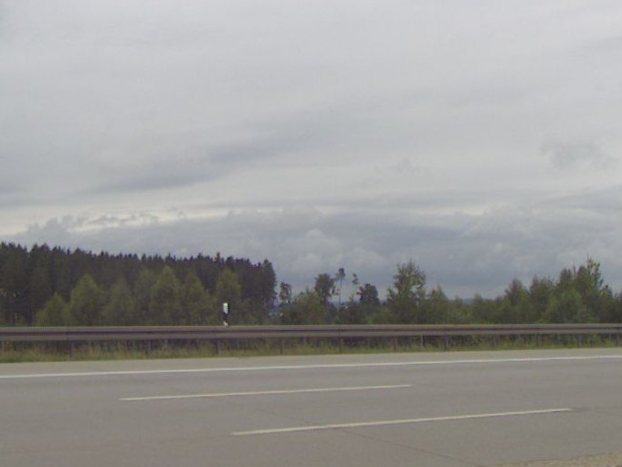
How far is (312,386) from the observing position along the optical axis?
15.6 m

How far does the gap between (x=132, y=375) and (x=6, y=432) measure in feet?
20.2

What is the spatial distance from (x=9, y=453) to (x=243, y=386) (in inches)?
266

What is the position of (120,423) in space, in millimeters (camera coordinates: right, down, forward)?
(-2409, 2287, 11012)

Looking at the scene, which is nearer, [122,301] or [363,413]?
[363,413]

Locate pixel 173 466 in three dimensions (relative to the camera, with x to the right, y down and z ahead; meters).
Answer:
(-1.34, 2.18, 8.56)

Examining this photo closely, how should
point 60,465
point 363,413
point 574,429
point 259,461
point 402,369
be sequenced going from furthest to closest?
1. point 402,369
2. point 363,413
3. point 574,429
4. point 259,461
5. point 60,465

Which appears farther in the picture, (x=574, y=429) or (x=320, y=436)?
(x=574, y=429)

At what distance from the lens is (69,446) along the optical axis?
930 cm

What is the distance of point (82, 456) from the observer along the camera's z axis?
29.4 feet

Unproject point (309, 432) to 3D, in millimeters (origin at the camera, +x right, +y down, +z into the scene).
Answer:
(-38, 2328, 10867)

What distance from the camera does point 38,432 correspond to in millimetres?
10126

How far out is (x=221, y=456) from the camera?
9086 mm

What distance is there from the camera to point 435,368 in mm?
19214

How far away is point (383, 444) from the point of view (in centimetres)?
1019

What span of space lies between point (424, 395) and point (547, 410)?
80.4 inches

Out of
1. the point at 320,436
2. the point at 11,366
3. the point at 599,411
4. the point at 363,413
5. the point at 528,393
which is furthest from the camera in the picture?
the point at 11,366

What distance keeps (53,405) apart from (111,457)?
3.95m

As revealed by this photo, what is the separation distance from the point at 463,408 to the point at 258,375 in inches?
196

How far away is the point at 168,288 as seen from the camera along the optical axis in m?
78.7

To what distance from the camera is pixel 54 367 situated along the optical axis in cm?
1723

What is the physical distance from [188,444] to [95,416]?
2170 mm

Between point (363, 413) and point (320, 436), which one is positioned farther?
point (363, 413)
